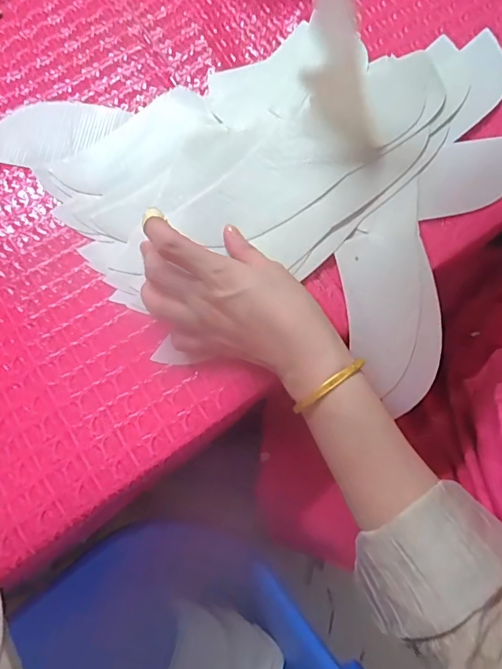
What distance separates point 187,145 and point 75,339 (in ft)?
0.537

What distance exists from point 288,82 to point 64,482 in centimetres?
32.7

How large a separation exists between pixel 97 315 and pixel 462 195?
290 millimetres

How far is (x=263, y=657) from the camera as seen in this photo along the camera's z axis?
0.517 meters

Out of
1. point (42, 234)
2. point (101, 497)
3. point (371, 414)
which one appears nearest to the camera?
point (371, 414)

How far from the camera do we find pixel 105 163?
1.085 feet

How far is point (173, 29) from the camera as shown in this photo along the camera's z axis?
0.364 m

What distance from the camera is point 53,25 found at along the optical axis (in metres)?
0.365

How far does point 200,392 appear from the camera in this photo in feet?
1.025

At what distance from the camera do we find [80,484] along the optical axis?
301mm

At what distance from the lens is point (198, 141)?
0.324 meters

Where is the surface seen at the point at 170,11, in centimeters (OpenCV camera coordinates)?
(-7.1, -28.4, 36.7)

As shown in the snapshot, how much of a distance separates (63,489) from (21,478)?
0.030 m

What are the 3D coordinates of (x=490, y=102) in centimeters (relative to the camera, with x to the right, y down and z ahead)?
(19.8, -19.2, 34.6)

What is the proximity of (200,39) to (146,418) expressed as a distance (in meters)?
0.313

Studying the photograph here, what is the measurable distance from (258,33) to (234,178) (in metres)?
0.156

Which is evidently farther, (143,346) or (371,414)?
(143,346)

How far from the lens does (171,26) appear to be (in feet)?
1.197

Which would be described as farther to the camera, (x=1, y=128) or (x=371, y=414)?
(x=1, y=128)

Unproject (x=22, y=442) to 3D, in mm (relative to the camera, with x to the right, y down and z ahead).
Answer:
(-151, 70, 308)

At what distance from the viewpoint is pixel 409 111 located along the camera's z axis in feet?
1.093

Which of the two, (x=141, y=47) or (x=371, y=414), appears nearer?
(x=371, y=414)

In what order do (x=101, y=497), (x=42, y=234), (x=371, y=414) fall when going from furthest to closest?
1. (x=42, y=234)
2. (x=101, y=497)
3. (x=371, y=414)
